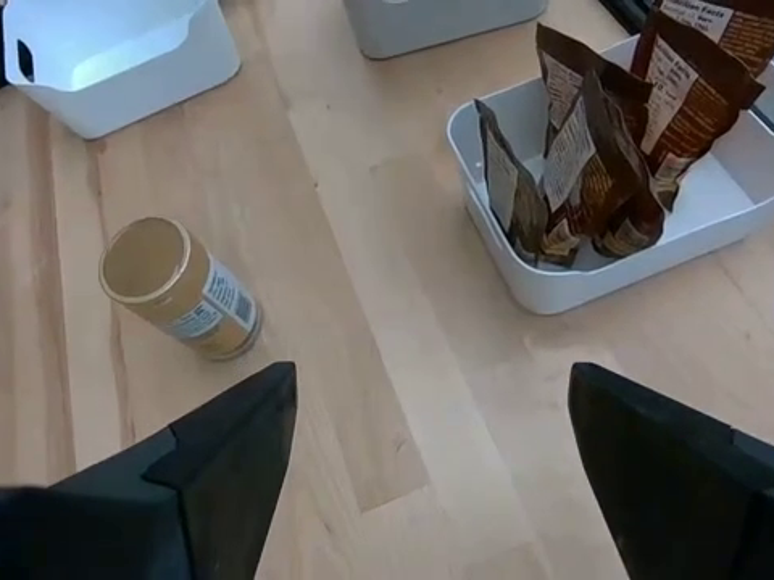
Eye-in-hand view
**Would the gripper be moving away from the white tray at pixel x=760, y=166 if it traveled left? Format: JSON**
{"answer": true}

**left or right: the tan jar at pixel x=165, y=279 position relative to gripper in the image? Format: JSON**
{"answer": "left"}

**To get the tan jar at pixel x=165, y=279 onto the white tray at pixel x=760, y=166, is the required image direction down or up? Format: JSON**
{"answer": "up"}

